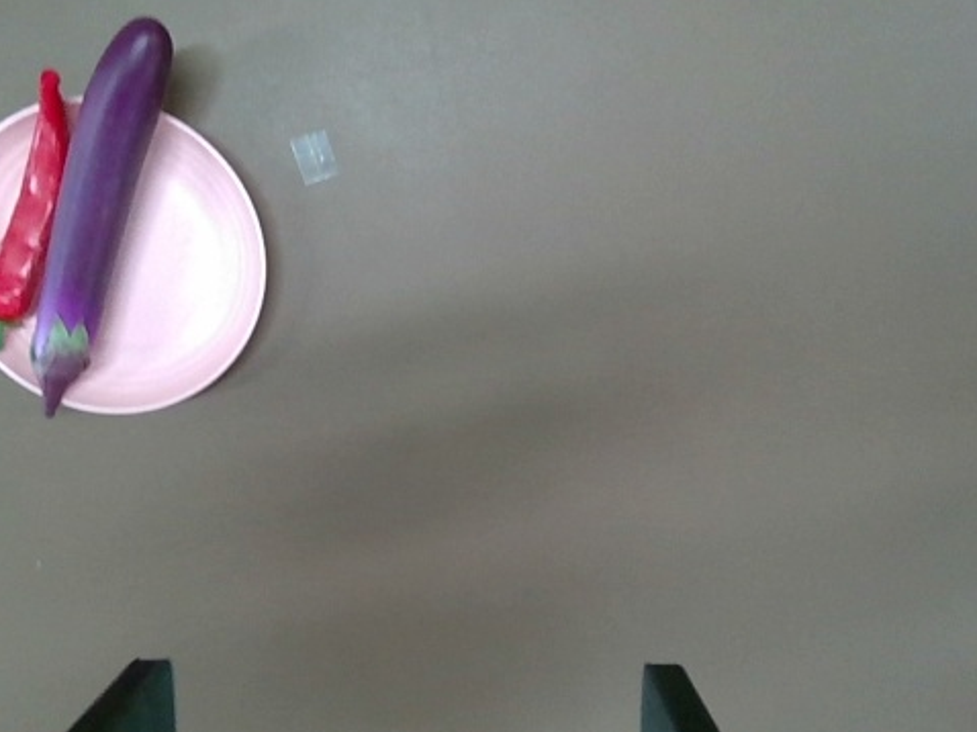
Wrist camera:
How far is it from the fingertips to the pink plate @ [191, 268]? 419 mm
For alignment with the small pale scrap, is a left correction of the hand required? yes
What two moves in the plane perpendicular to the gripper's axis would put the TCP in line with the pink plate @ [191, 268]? 170 mm left, 103 mm up
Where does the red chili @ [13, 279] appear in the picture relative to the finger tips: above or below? above
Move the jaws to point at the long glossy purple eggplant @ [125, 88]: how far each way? 180 mm left, 201 mm up
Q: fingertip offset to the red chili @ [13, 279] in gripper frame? 270 mm left, 96 mm up, 335 mm forward
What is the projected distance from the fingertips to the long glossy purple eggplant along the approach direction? 298 mm
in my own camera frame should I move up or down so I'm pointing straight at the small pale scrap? up
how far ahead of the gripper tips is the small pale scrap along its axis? 368 mm
